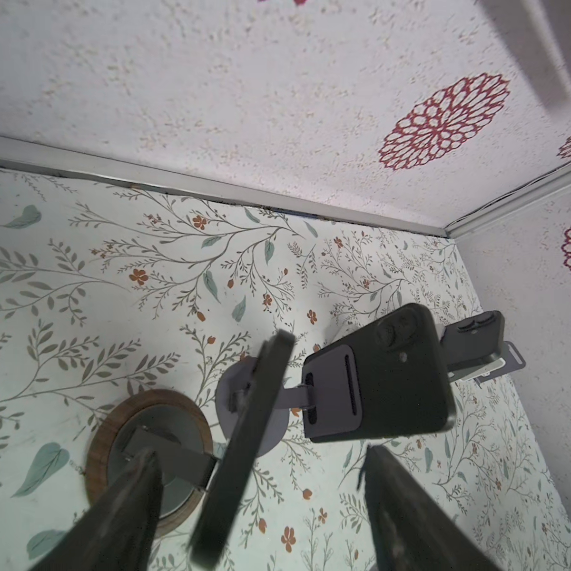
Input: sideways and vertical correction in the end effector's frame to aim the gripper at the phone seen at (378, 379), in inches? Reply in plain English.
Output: The sideways and vertical offset from the gripper's axis to the phone seen at (378, 379) is 3.0 inches right and 2.5 inches down.
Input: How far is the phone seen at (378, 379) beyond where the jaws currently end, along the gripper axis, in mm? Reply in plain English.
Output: The fingertips would draw level with the phone seen at (378, 379) after a forward move of 102 millimetres.
